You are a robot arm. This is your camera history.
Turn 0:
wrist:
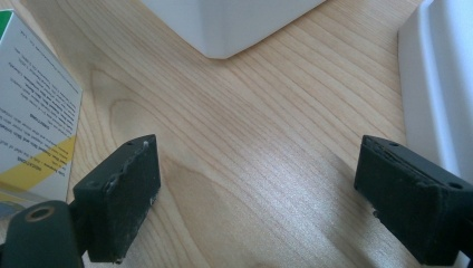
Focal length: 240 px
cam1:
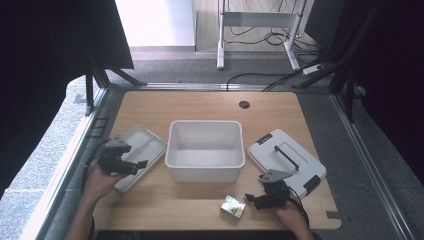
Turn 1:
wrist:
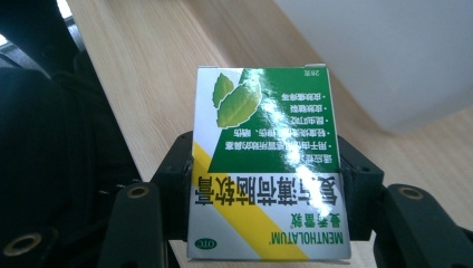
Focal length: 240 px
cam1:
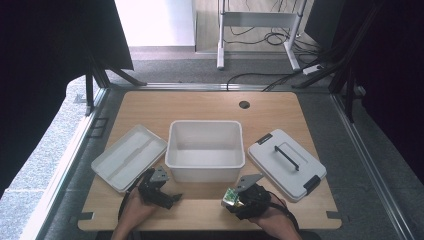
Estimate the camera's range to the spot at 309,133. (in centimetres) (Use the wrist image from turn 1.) about 7.7cm
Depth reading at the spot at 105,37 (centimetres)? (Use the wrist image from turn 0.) about 14.7cm
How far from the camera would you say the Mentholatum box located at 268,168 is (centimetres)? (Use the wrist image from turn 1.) about 7.3cm
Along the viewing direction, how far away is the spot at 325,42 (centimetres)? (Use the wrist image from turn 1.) about 18.3cm
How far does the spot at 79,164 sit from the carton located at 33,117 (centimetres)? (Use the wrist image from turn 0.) about 2.8cm
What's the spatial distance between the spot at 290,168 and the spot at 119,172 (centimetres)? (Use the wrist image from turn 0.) about 6.9cm
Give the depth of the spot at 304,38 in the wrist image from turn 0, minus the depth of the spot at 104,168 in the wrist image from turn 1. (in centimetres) -9.3cm
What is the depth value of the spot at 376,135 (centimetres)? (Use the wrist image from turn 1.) about 16.0cm
